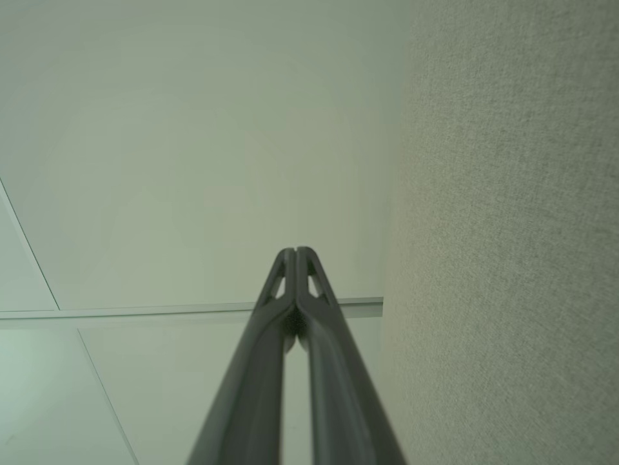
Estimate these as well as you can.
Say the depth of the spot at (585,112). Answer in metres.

0.139 m

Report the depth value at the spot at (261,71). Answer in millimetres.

537 mm

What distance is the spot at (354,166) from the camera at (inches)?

24.4 in

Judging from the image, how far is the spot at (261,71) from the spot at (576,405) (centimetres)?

56.2 cm

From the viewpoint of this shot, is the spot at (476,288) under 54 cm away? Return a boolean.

true

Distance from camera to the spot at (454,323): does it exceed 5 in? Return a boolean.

true

